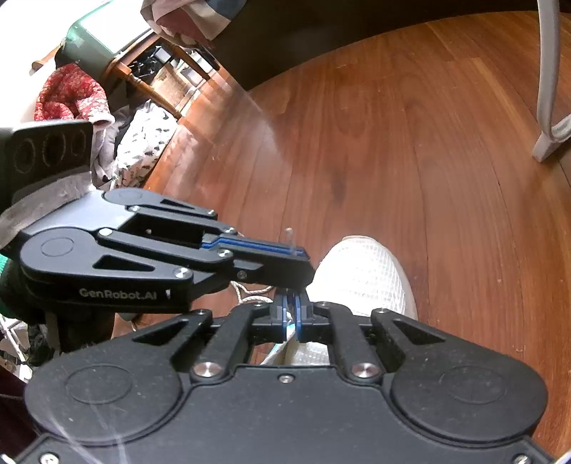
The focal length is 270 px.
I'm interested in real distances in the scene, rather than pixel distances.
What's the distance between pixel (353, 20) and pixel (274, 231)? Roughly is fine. ~530 mm
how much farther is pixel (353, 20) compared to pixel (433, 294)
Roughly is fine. ~252 mm
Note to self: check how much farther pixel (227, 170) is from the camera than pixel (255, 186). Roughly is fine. ~82 mm
